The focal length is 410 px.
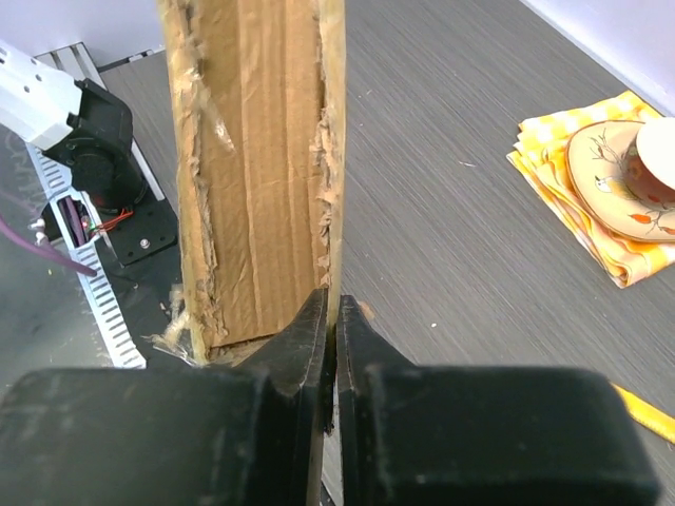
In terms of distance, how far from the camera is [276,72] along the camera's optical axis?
0.139 meters

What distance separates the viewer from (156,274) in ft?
1.577

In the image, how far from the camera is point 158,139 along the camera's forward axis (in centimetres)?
57.3

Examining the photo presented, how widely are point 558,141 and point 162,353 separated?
0.578 m

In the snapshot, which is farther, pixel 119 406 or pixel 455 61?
pixel 455 61

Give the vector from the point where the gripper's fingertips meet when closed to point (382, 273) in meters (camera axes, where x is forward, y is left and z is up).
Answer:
(0.346, -0.054, -0.007)

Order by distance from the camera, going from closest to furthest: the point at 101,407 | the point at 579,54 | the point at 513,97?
the point at 101,407 → the point at 513,97 → the point at 579,54

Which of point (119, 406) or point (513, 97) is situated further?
point (513, 97)

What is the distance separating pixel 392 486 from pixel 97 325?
0.509m

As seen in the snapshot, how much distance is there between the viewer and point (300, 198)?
14.9 cm

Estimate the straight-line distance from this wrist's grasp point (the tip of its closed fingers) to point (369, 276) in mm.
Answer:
346

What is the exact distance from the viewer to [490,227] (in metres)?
0.529

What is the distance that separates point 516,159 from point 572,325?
23.7 centimetres

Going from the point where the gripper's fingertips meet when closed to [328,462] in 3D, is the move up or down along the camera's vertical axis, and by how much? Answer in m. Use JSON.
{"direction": "down", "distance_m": 0.034}

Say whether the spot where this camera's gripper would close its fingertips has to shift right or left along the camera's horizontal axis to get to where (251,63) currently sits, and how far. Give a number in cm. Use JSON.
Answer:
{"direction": "left", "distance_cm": 2.6}

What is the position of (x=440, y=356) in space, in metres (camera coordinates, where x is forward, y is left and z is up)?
(0.454, -0.112, -0.115)

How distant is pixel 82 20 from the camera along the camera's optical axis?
0.628 m

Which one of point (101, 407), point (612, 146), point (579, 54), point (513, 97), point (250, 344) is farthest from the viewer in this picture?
point (579, 54)

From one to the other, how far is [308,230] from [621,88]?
72.3 cm

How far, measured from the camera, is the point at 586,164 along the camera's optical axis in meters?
0.553

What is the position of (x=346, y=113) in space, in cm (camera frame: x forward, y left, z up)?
(60.7, -1.1, 20.5)

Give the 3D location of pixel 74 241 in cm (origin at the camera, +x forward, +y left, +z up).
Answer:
(49.9, 32.2, 1.3)

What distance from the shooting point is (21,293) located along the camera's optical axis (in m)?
0.467

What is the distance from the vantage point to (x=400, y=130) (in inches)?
23.40

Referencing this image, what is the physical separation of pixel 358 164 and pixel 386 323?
223mm

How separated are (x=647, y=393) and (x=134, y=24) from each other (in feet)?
2.895

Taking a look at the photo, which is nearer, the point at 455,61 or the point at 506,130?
the point at 506,130
